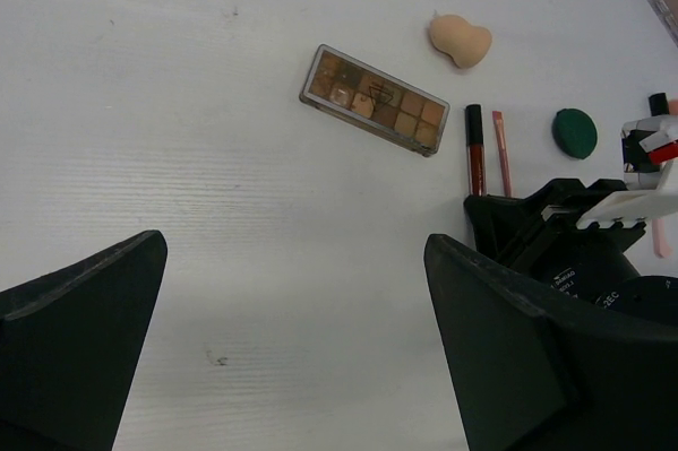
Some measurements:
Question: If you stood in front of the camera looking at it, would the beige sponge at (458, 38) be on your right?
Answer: no

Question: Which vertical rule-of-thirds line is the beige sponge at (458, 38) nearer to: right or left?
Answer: right

